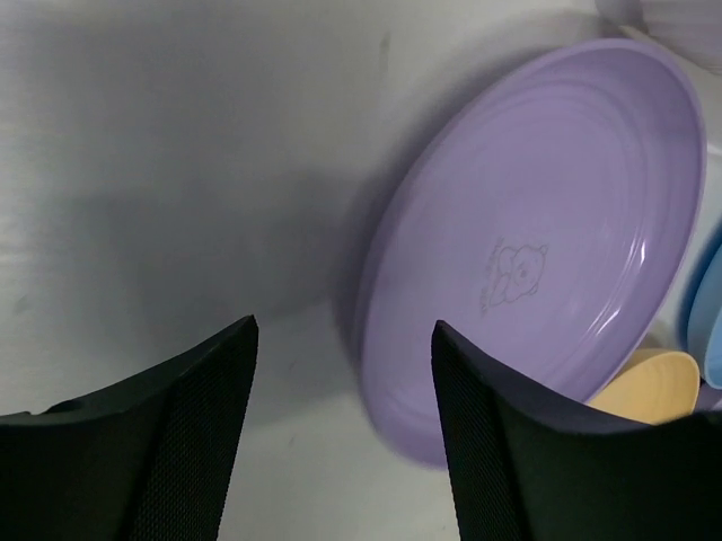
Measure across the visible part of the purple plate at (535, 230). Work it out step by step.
Actual size ≈ 18.9 cm
Edges: (390, 441), (669, 58)
Apparent size = √((669 - 390)² + (441 - 58)²) = 474 px
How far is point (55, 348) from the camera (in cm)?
12.7
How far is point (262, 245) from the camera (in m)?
0.143
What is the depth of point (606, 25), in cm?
16.9
